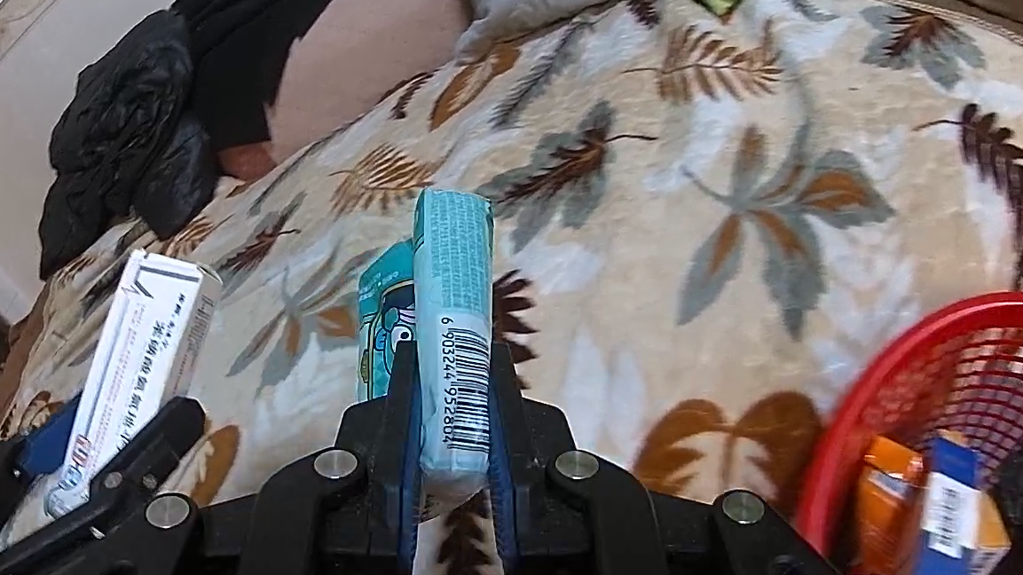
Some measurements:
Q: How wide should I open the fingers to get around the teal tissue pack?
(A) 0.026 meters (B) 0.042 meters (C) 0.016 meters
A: C
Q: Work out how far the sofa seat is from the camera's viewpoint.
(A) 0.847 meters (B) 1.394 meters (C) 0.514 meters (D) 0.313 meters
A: D
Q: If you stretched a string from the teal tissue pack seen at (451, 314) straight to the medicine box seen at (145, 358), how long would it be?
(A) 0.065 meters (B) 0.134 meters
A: B
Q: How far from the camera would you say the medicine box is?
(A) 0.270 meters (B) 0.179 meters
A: B
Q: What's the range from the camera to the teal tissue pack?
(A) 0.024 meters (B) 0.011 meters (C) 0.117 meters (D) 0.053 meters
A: C
